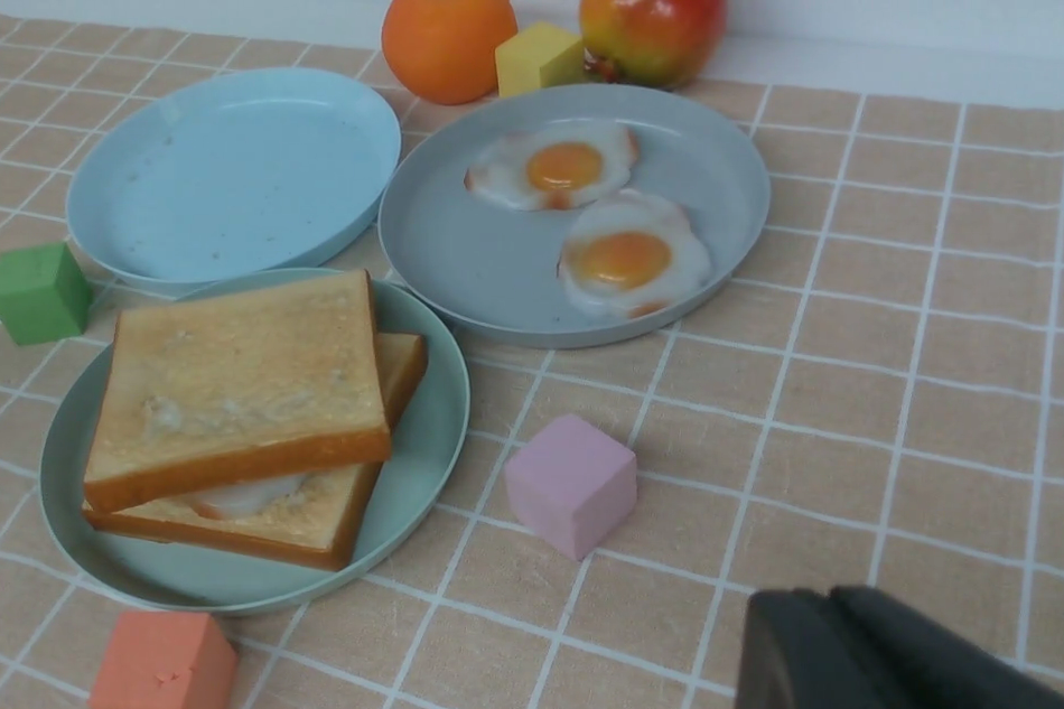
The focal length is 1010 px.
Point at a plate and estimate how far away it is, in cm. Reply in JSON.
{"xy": [472, 253], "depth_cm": 50.3}
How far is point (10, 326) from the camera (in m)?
0.509
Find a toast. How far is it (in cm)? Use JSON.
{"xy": [242, 401], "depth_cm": 40.3}
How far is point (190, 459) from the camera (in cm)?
38.5
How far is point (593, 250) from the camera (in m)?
0.478
